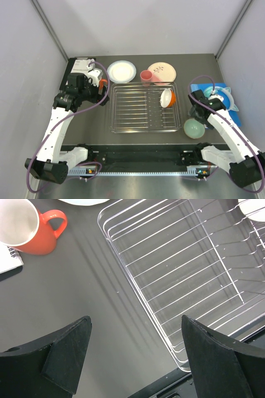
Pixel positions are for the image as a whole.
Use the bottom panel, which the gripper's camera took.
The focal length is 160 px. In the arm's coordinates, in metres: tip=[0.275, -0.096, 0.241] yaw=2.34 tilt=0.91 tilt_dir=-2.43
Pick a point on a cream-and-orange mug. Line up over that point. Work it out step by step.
Cream-and-orange mug: pixel (25, 228)
Spot straight below the gripper: (129, 310)
Offset right in the picture ≈ -0.216 m
Offset up in the picture ≈ 0.170 m
Picture right, in the arm's axes = (cos(yaw), sin(yaw)) = (cos(2.34), sin(2.34)) = (-0.696, 0.718)
Picture up, in the arm's axes = (-sin(yaw), cos(yaw)) = (-0.718, -0.696)
Move = offset right × picture right + offset up × picture up = -0.216 × (-0.696, 0.718) + 0.170 × (-0.718, -0.696) = (0.028, -0.273) m
Target = tip + move = (0.275, -0.096) + (0.028, -0.273) = (0.303, -0.369) m
Distance to move = √(0.028² + (-0.273)²) = 0.274 m
Lined up before moving (within 0.02 m)? 0.274 ≥ 0.02, so no
